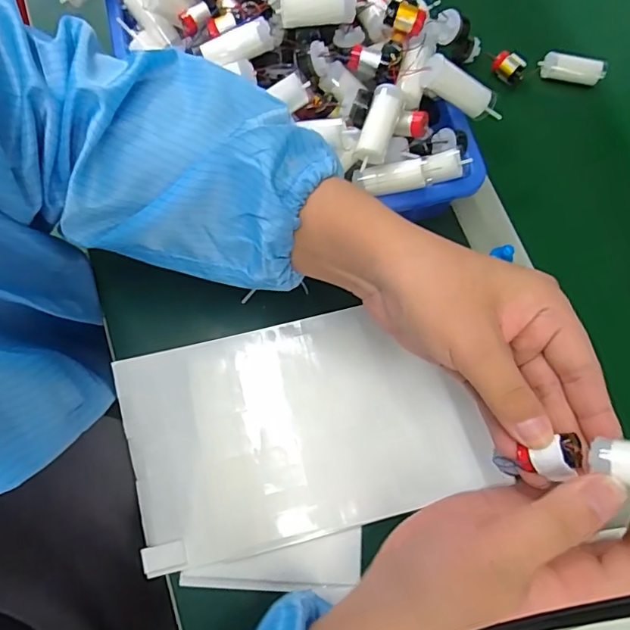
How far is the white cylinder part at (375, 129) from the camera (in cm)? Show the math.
Opposite edges: (392, 84), (365, 164)
True size ≈ 5.6 cm
Size in pixels = √((392 - 365)² + (164 - 84)²) = 84 px
Focal length ≈ 500 px
Distance from the camera = focal length · true size / size in pixels = 500 · 5.6 / 84 = 33.3 cm
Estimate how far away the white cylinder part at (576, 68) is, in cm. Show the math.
Opposite edges: (537, 63), (605, 74)
True size ≈ 6.2 cm
Size in pixels = √((605 - 537)² + (74 - 63)²) = 69 px
Distance from the camera = focal length · true size / size in pixels = 500 · 6.2 / 69 = 44.9 cm
